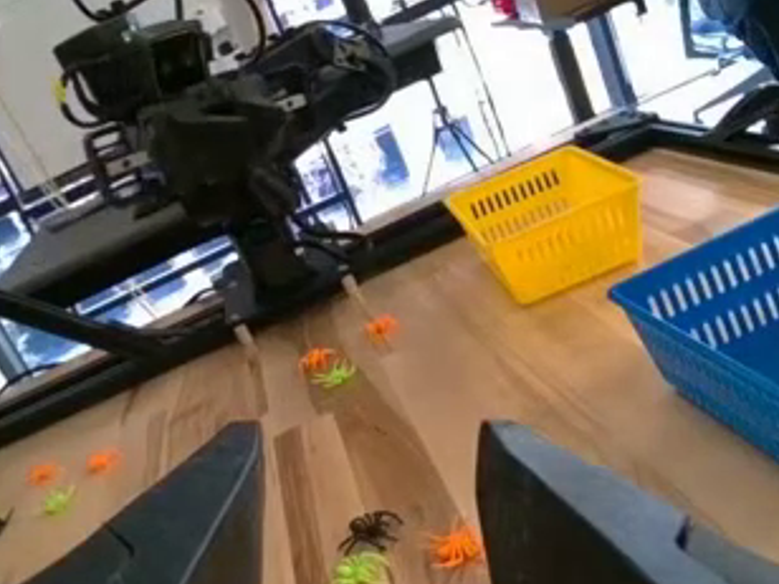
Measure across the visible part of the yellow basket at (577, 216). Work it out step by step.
Actual size ≈ 10.8 cm
Edge pixels: (480, 255), (635, 187)
Apparent size = √((635 - 480)² + (255 - 187)²) = 169 px
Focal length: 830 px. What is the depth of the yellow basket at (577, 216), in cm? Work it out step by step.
Distance = focal length · actual size / apparent size = 830 · 10.8 / 169 = 53.0 cm
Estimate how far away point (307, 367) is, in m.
0.644
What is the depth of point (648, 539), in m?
0.072
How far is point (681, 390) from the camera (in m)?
0.402
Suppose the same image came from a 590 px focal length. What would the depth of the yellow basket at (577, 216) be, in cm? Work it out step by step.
Distance = focal length · actual size / apparent size = 590 · 10.8 / 169 = 37.7 cm
